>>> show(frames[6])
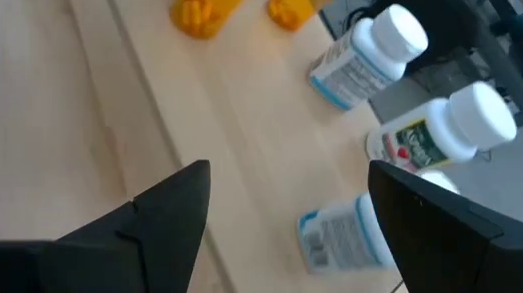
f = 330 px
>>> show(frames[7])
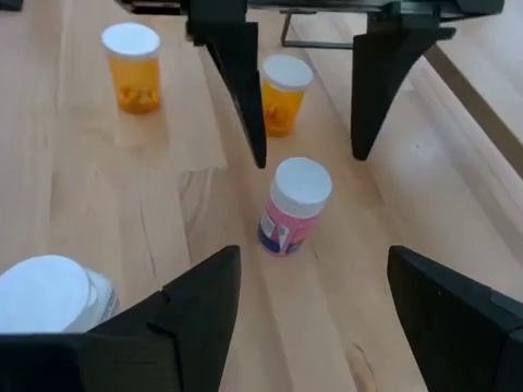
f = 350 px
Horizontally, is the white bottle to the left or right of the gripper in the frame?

Left.

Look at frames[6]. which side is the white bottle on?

Right.

